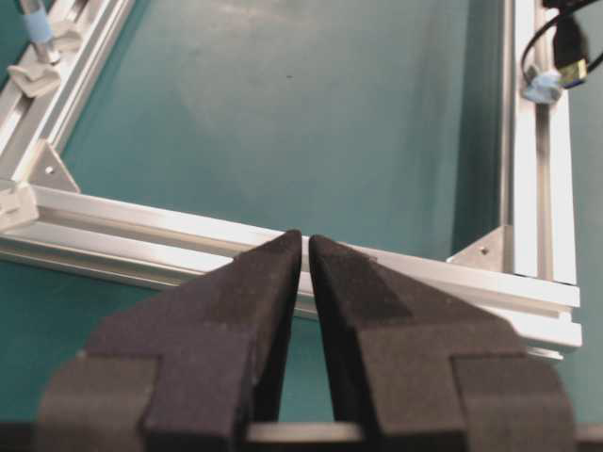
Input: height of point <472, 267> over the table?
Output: 0.024 m
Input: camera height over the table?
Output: 0.273 m
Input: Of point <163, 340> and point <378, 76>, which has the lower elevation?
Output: Point <378, 76>
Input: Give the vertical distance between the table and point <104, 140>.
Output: 0.000 m
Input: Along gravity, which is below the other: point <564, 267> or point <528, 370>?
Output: Point <564, 267>
